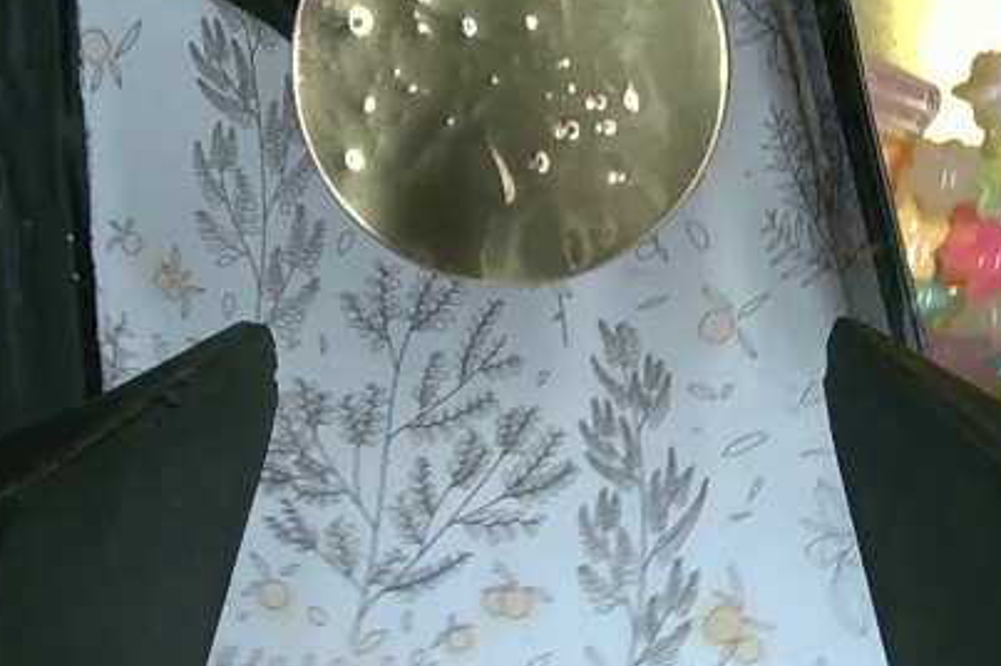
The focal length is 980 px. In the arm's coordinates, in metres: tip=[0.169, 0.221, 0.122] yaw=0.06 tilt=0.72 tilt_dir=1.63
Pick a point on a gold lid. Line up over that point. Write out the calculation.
Gold lid: pixel (512, 45)
Going straight down, the gripper lands at: (553, 287)
Gap right in the picture ≈ -0.007 m
Gap up in the picture ≈ 0.046 m
Picture right, in the arm's axes = (cos(yaw), sin(yaw)) = (cos(0.06), sin(0.06)) = (0.998, 0.060)
Picture up, in the arm's axes = (-sin(yaw), cos(yaw)) = (-0.060, 0.998)
Move = gap right × picture right + gap up × picture up = -0.007 × (0.998, 0.060) + 0.046 × (-0.060, 0.998) = (-0.010, 0.045) m
Target = tip + move = (0.169, 0.221) + (-0.010, 0.045) = (0.159, 0.266) m
Length of the move = √((-0.010)² + 0.045²) = 0.046 m
Lined up before the move (within 0.02 m)? 0.046 ≥ 0.02, so no
